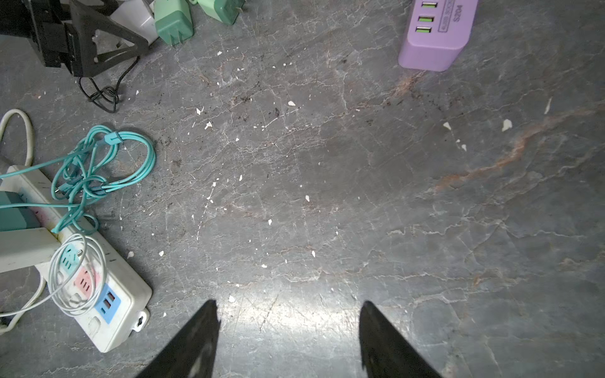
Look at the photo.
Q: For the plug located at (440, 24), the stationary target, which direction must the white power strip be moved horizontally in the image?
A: right
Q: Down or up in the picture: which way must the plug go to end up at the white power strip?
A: down
